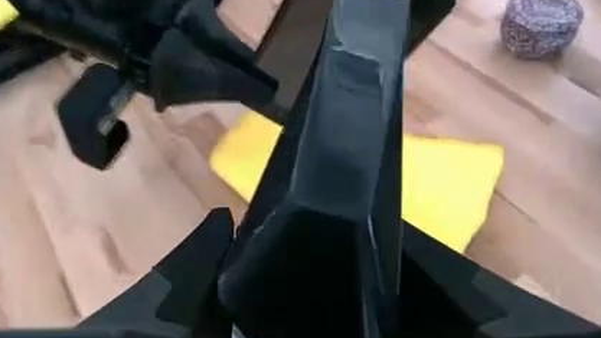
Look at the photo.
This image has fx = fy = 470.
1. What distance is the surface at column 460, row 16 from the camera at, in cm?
48.8 cm
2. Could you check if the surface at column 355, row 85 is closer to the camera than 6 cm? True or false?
False
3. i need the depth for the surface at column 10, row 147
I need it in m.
0.431 m
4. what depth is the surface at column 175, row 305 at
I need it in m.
0.061 m
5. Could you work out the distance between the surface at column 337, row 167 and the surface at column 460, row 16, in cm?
47.5 cm
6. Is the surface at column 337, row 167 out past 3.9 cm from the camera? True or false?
True
